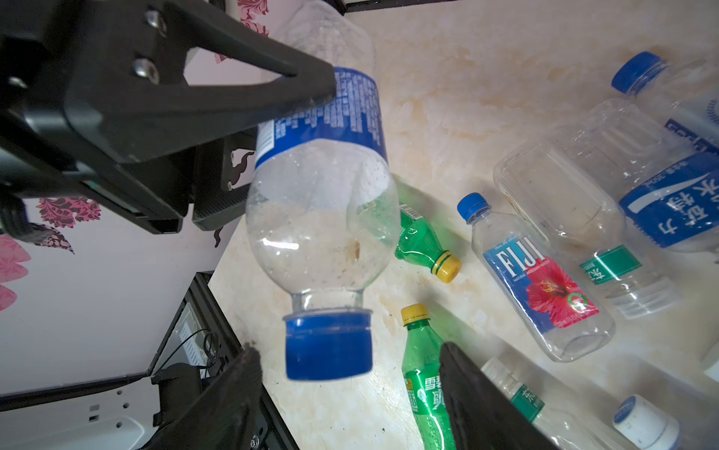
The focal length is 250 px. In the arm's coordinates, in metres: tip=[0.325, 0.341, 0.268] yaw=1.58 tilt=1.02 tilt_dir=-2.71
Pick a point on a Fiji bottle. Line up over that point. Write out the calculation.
Fiji bottle: at (540, 280)
Where the gripper would land: (346, 357)
Offset right in the image ≈ 0.078 m
Offset up in the image ≈ 0.048 m
Image right, in the arm's axes = (cos(yaw), sin(yaw)) = (cos(1.58), sin(1.58)) = (-0.009, 1.000)
Image up, in the arm's axes = (-sin(yaw), cos(yaw)) = (-1.000, -0.009)
Move = offset right × image right + offset up × image up = 0.078 × (-0.009, 1.000) + 0.048 × (-1.000, -0.009) = (-0.049, 0.078) m
Target = tip + move = (0.325, 0.341) + (-0.049, 0.078) = (0.276, 0.419) m
Length of the move = √((-0.049)² + 0.078²) = 0.092 m
Lined up before moving (within 0.02 m)? 0.092 ≥ 0.02, so no
